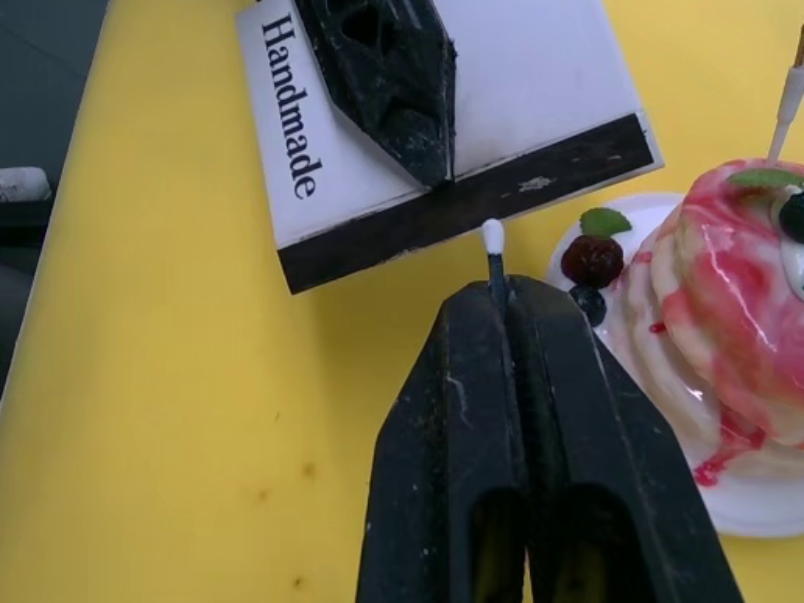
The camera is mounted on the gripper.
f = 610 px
Would a gripper starting at the left edge of the image have more or less risk of hitting the dark striking strip than one at the right edge? -> less
Which of the image's two halves, left or right, should you print if you want the dark striking strip in the print? -> right
